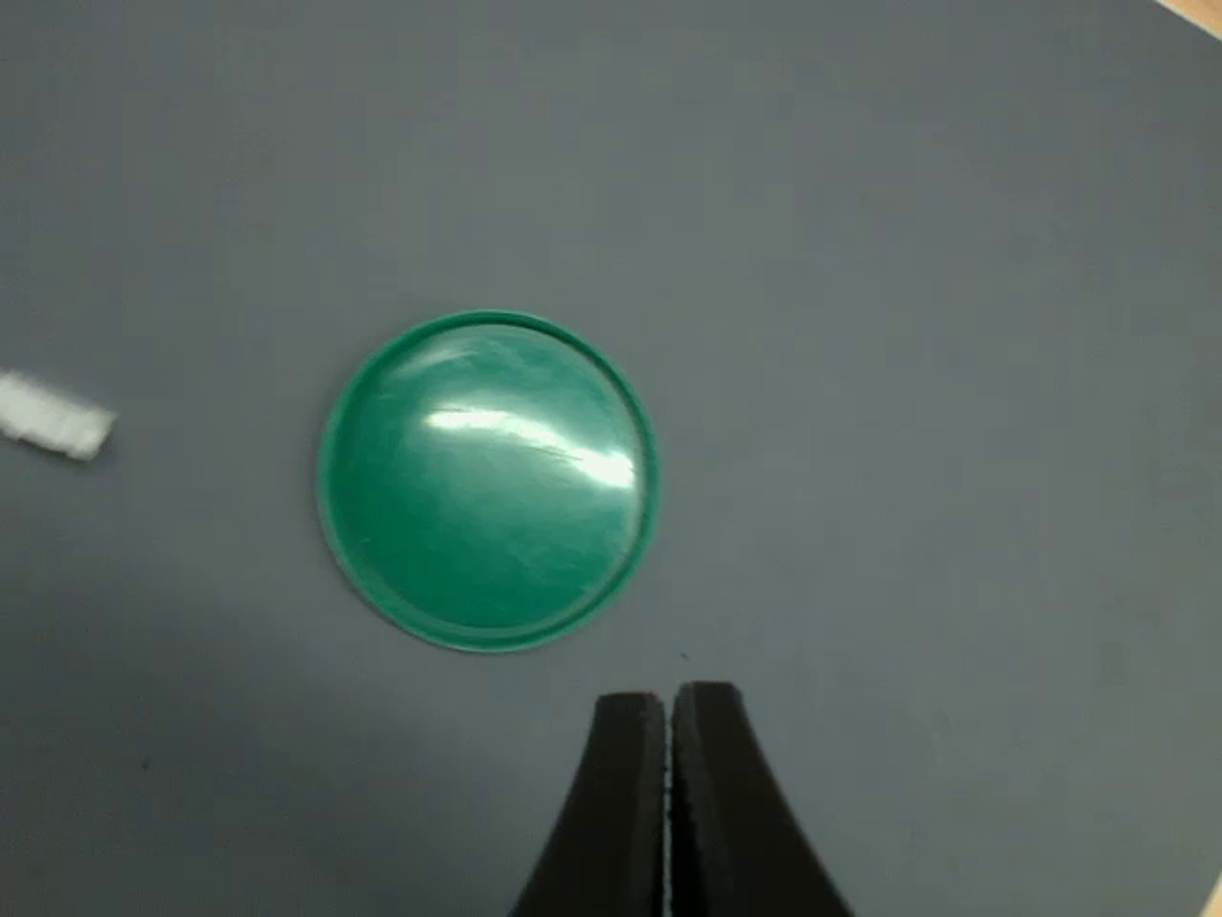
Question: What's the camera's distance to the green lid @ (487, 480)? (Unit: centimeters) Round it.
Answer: The estimated depth of the green lid @ (487, 480) from the camera is 30cm.

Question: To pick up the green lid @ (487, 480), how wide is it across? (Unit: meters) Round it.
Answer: To fit around the green lid @ (487, 480), the fingers should spread 0.09m.

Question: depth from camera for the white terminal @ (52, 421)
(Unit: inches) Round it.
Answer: The depth of the white terminal @ (52, 421) is 11in.

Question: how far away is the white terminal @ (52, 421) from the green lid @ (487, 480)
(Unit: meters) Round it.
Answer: As the crow flies, the green lid @ (487, 480) to the white terminal @ (52, 421) is 0.11m.

